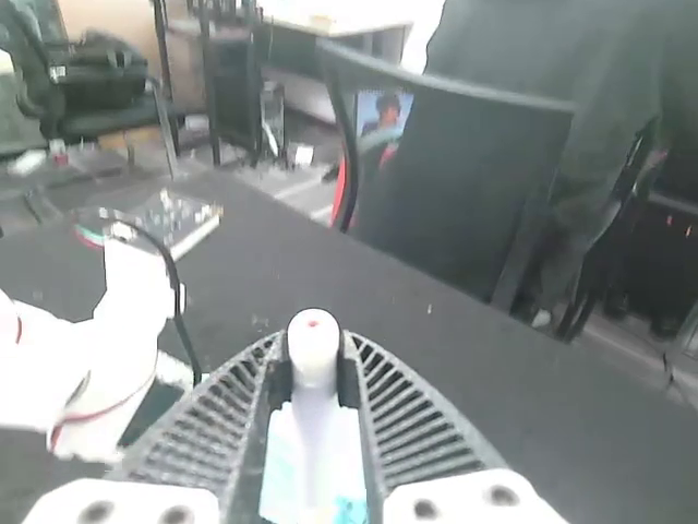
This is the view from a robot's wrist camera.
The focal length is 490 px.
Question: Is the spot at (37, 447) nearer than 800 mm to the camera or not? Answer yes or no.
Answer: yes

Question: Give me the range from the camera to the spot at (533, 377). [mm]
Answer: approximately 463 mm

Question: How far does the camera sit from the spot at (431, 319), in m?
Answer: approximately 0.515 m

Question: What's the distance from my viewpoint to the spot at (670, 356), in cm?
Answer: approximately 137.4 cm

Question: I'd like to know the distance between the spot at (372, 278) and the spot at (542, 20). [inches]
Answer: approximately 18.2 in

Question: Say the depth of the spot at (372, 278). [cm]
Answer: approximately 56.0 cm

